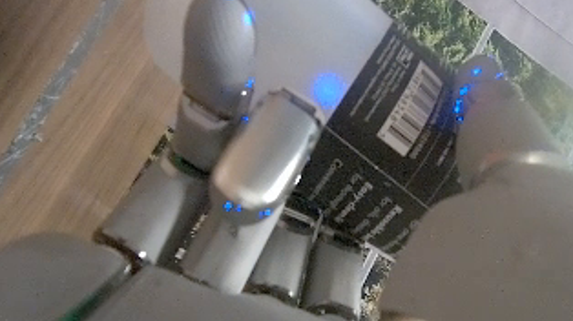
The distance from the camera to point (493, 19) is 551 mm.
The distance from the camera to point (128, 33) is 293 mm.
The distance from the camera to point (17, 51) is 204 mm.
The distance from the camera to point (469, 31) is 548 mm.
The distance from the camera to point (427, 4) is 547 mm.
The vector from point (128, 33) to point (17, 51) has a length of 96 mm.
